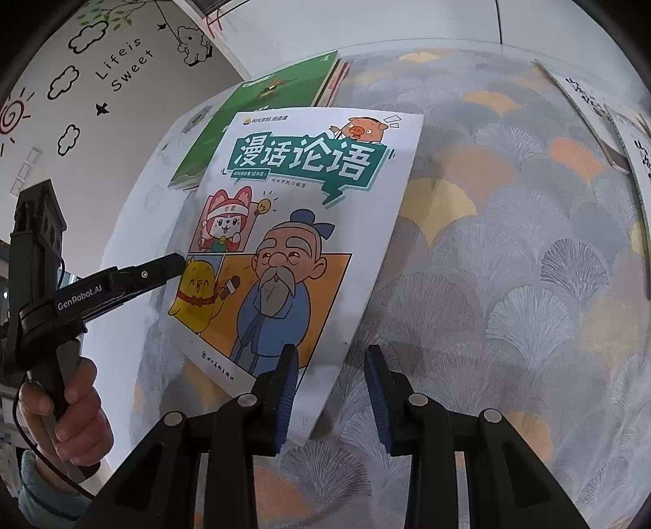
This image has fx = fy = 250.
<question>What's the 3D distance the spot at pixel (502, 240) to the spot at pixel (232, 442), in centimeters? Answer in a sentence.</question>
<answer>The straight-line distance between the spot at pixel (502, 240) and the spot at pixel (232, 442) is 17.0 centimeters.</answer>
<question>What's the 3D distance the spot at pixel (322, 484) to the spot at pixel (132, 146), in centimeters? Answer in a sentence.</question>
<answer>The straight-line distance between the spot at pixel (322, 484) and the spot at pixel (132, 146) is 160.4 centimeters.</answer>
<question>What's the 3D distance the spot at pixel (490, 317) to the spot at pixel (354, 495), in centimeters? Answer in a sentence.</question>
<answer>The straight-line distance between the spot at pixel (490, 317) and the spot at pixel (354, 495) is 13.6 centimeters.</answer>
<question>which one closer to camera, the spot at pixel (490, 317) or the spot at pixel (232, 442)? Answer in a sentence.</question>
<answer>Between the spot at pixel (490, 317) and the spot at pixel (232, 442), the lens is nearest to the spot at pixel (232, 442).</answer>
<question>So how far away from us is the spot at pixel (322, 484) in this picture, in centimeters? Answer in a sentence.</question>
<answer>Looking through the camera, the spot at pixel (322, 484) is about 12.7 centimeters away.</answer>
